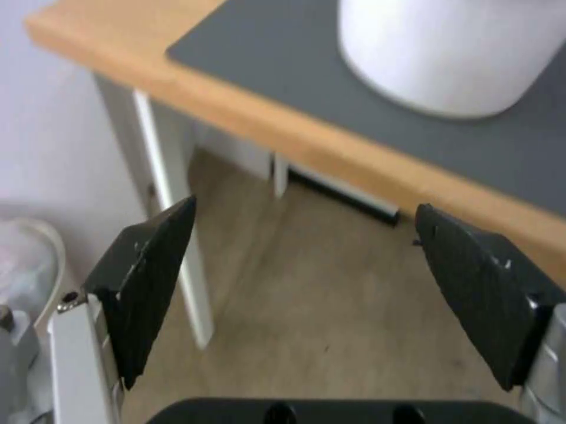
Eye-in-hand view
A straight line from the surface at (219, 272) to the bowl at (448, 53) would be 0.902 m long.
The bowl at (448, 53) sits 0.203 m from the camera.
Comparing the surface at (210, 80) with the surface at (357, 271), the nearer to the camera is the surface at (210, 80).
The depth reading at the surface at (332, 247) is 1.062 m.
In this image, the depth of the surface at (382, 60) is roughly 0.239 m.
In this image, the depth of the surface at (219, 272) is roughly 1.004 m.
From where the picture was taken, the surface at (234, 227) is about 1.097 m away.
